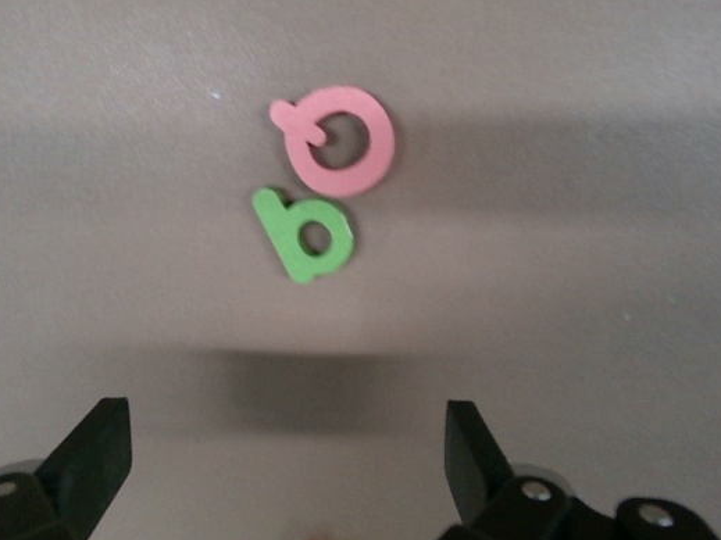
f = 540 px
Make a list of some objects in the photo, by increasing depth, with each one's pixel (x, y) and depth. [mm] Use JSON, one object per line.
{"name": "pink letter Q", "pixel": [297, 122], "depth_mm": 162}
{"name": "green letter b", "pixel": [282, 224], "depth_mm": 169}

